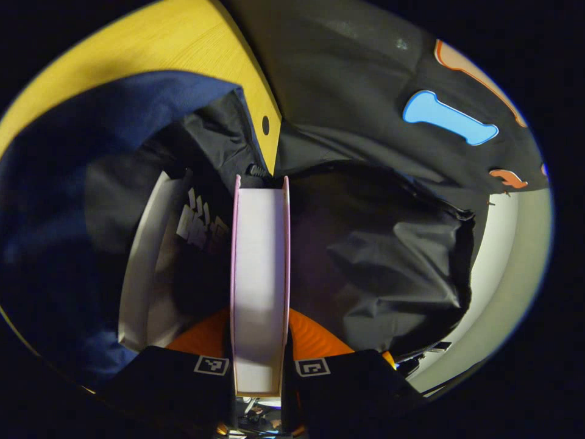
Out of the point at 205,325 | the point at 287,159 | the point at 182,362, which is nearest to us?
the point at 182,362

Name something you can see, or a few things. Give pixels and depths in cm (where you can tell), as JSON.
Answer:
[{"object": "pink-covered book", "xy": [260, 274], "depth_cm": 11.2}, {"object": "open blue schoolbag", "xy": [53, 201]}]

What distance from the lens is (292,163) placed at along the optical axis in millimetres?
425

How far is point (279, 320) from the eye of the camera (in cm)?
10.4

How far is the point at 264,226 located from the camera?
0.121 meters

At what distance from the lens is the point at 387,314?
13.4 cm

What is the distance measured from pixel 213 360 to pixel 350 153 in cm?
37.6

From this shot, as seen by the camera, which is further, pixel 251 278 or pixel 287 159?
pixel 287 159

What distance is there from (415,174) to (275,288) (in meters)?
0.385

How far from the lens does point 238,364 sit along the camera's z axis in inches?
3.60

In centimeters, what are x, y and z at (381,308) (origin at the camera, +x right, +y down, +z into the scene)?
(7.6, 8.1, 13.4)

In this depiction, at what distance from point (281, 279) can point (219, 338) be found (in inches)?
2.17

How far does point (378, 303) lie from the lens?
5.27 inches

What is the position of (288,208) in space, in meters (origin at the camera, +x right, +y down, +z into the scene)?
(-0.002, -0.008, 0.122)

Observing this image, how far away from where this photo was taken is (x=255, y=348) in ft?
0.317

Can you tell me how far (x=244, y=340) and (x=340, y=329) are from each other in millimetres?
80

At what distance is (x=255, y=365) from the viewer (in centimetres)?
9.3

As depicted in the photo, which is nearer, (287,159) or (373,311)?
(373,311)
